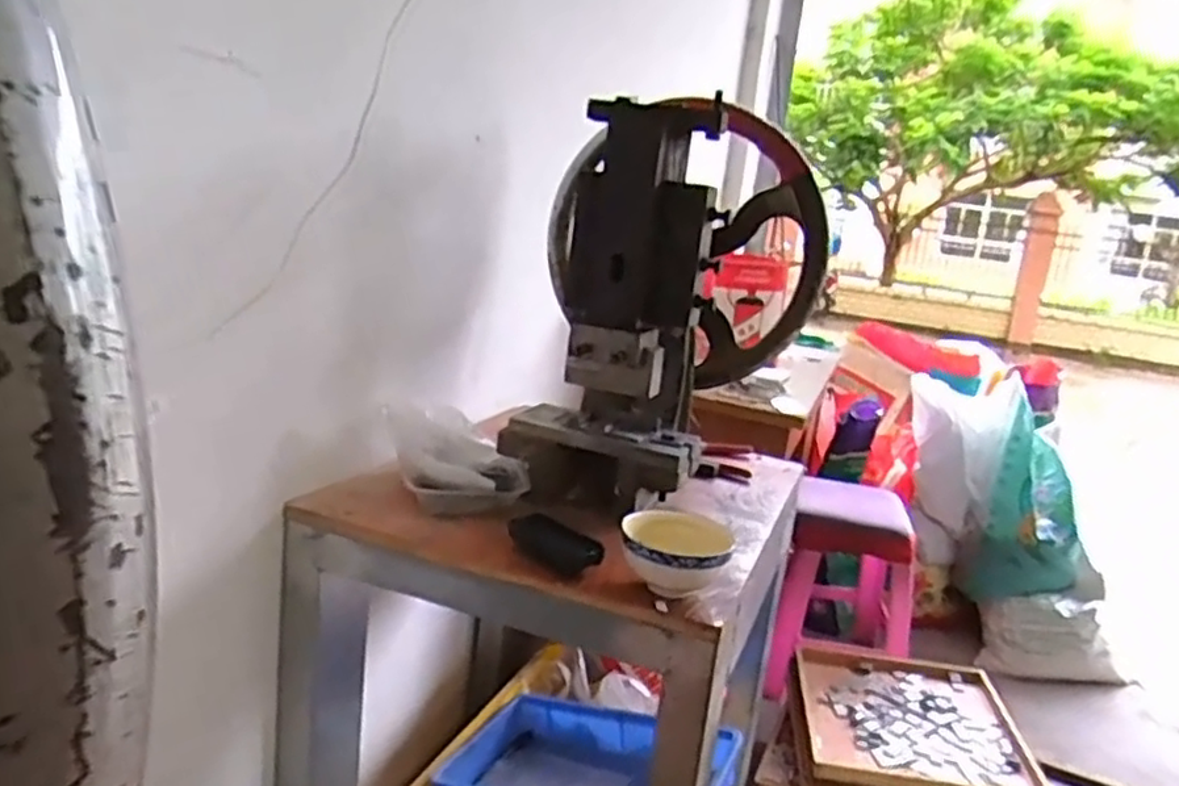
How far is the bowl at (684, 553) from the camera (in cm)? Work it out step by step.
Opposite edges: (623, 549), (734, 549)
True size ≈ 11.0 cm
Size in pixels = 734 − 623 = 111 px
Focal length ≈ 820 px
Distance from the camera = focal length × true size / size in pixels = 820 × 11.0 / 111 = 81.3 cm
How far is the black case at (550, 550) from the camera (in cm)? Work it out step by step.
Opposite edges: (509, 521), (598, 565)
True size ≈ 10.4 cm
Size in pixels = √((598 − 509)² + (565 − 521)²) = 99 px
Distance from the camera = focal length × true size / size in pixels = 820 × 10.4 / 99 = 86.1 cm
